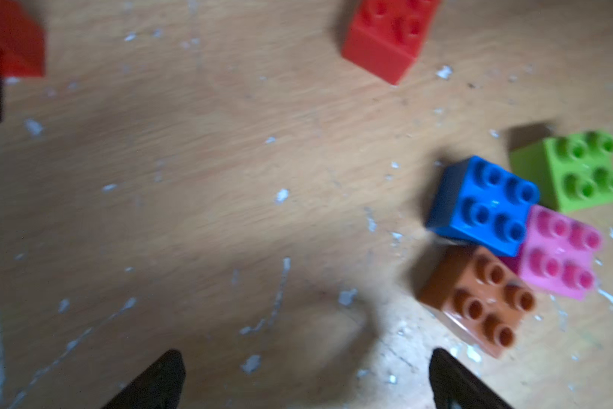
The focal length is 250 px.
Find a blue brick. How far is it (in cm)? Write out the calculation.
Location: (483, 203)
Opposite edges: (470, 241), (498, 165)
Span in pixels = sqrt((498 - 470)^2 + (241 - 165)^2) = 81 px
Physical span ≈ 3.2 cm
Depth = focal length * physical span / span in pixels = 250 * 3.2 / 81 = 9.9 cm
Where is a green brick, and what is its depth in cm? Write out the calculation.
Location: (575, 176)
Opposite edges: (561, 137), (576, 209)
Span in pixels = sqrt((576 - 561)^2 + (209 - 137)^2) = 74 px
Physical span ≈ 3.1 cm
Depth = focal length * physical span / span in pixels = 250 * 3.1 / 74 = 10.5 cm
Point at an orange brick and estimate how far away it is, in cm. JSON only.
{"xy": [475, 295], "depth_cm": 10.3}
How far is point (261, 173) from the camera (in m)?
0.115
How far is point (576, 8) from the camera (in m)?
0.142
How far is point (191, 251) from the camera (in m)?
0.109
